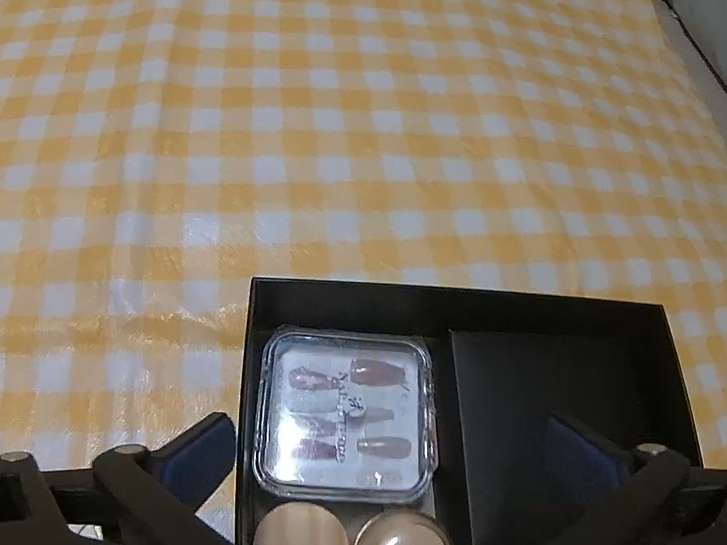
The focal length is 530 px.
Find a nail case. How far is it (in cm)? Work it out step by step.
Location: (346, 408)
Edges: (342, 500), (354, 334)
Apparent size = √((354 − 342)² + (500 − 334)²) = 166 px
Physical size ≈ 7.3 cm
Distance = focal length × physical size / apparent size = 530 × 7.3 / 166 = 23.3 cm
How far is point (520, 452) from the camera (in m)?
0.21
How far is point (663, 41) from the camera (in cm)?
47.6
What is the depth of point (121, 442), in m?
0.21
